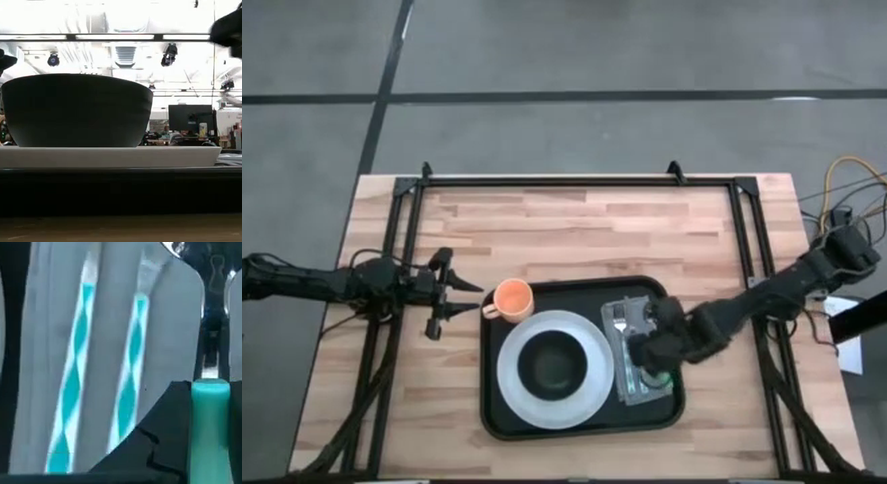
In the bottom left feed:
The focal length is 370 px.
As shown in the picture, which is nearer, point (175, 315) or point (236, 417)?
point (236, 417)

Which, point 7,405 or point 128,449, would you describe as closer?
point 128,449

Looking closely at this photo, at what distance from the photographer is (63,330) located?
18.8 centimetres

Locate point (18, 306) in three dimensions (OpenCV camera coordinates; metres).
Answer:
(-0.051, -0.029, 0.194)

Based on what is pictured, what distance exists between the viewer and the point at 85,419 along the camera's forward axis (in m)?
0.194

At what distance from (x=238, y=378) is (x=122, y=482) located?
14.1 cm

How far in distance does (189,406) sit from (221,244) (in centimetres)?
4.6

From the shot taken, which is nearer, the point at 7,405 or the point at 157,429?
the point at 157,429

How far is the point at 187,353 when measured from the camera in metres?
0.174

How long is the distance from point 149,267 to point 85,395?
7.2 centimetres

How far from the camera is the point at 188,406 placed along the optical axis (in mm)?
85

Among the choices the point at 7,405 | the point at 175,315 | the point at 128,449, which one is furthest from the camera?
the point at 7,405

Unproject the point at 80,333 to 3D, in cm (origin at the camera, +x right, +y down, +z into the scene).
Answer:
(-1.9, -1.5, 18.6)

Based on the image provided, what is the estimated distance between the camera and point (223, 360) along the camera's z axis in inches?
3.95

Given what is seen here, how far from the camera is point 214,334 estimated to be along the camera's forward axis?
101 millimetres

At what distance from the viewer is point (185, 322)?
0.170m

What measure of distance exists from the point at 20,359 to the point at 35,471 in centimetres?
6.1

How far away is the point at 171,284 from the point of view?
0.551 feet

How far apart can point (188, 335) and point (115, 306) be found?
1.51 inches

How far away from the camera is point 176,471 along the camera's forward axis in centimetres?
6.1

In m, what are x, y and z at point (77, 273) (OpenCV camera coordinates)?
(-0.020, -0.044, 0.181)

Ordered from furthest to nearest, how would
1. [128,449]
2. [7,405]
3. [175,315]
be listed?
1. [7,405]
2. [175,315]
3. [128,449]

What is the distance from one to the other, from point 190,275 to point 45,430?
111 mm
